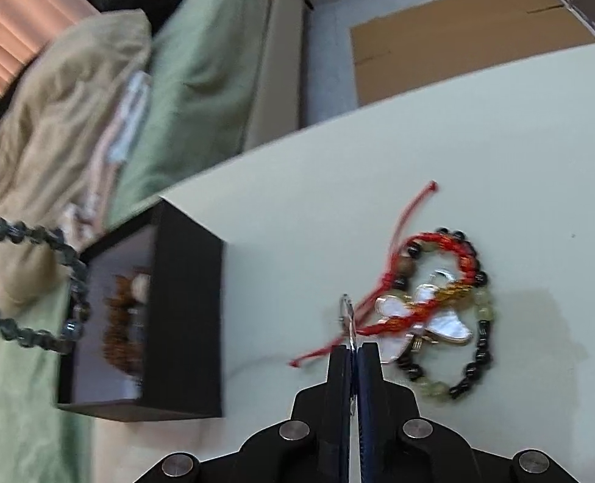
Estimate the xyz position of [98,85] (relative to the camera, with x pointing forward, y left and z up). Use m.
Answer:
(0.534, 0.345, 0.263)

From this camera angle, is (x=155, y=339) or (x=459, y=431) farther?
(x=155, y=339)

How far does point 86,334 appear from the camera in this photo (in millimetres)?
234

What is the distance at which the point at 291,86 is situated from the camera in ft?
2.86

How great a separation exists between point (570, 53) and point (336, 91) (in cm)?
89.7

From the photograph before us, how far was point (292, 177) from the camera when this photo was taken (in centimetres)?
24.5

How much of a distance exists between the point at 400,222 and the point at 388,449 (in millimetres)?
132

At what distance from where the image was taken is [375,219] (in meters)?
0.20

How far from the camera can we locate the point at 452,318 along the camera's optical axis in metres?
0.15

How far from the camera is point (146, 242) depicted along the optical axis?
0.24 metres

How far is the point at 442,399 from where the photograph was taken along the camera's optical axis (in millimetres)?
137

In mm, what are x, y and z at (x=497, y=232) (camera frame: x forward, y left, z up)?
(154, -91, 5)

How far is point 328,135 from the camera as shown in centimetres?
24.5

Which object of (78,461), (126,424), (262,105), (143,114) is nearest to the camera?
(126,424)

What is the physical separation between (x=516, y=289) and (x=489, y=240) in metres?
0.03

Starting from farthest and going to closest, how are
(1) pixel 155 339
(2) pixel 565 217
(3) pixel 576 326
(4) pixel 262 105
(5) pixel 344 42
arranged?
(5) pixel 344 42, (4) pixel 262 105, (1) pixel 155 339, (2) pixel 565 217, (3) pixel 576 326

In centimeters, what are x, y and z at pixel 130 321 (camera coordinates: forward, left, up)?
(24.8, 12.2, -5.5)

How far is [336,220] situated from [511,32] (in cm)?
94.9

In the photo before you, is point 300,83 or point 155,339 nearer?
point 155,339

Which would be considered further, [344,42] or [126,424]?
[344,42]

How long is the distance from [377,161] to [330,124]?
56 mm

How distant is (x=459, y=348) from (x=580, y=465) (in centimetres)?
7.4

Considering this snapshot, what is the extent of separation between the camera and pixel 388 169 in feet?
0.67
